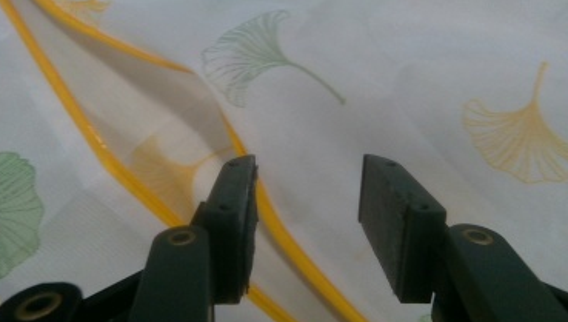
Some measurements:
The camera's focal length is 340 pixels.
Prompt: Tell me the distance between the camera and the spot at pixel (359, 321). Use a full sentence.
Response: Looking through the camera, the spot at pixel (359, 321) is about 14.0 centimeters away.

Prompt: How much distance separates the camera from the spot at pixel (337, 74)? Use a full sentence.
Response: The estimated depth of the spot at pixel (337, 74) from the camera is 17.8 centimeters.

Prompt: Estimate depth: the spot at pixel (57, 219). Use a full sentence.
Response: From the look of it, the spot at pixel (57, 219) is 15.2 centimeters from the camera.

